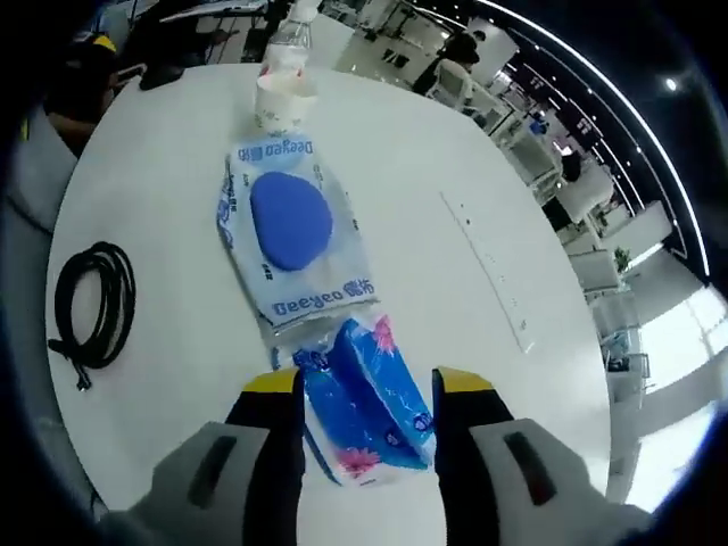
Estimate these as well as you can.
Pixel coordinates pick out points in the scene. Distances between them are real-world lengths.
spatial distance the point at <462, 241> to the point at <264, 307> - 28.8 cm
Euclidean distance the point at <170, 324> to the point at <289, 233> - 13.4 cm
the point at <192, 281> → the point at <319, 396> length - 14.0 cm
